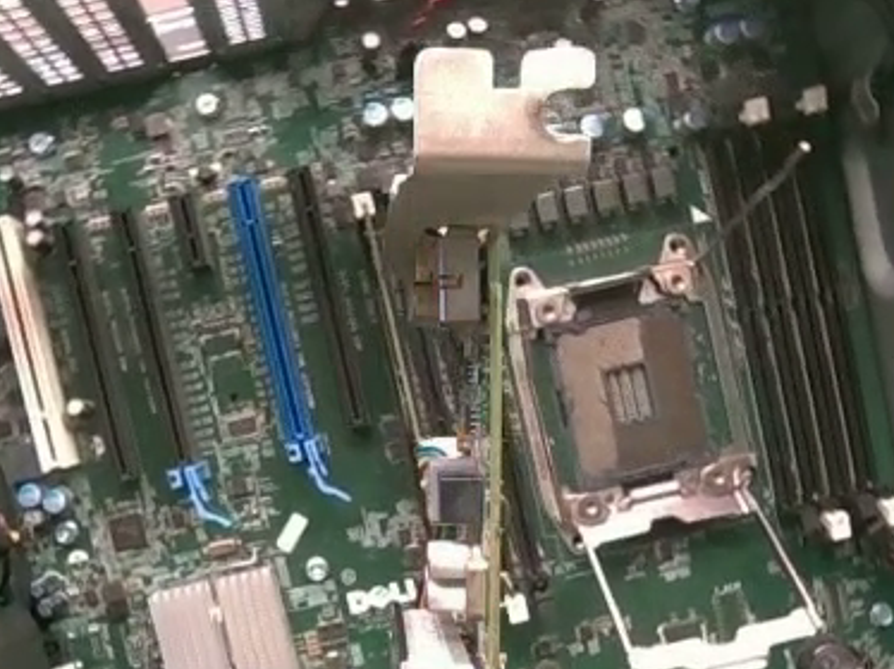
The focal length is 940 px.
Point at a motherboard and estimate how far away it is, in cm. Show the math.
Position in the image: (206, 395)
Endpoints: (18, 503), (860, 303)
Apparent size = √((860 - 18)² + (503 - 303)²) = 865 px
Physical size ≈ 30.3 cm
Distance = focal length × physical size / apparent size = 940 × 30.3 / 865 = 32.9 cm
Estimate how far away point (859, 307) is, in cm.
33.4
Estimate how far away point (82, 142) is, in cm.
32.2
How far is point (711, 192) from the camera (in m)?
0.331
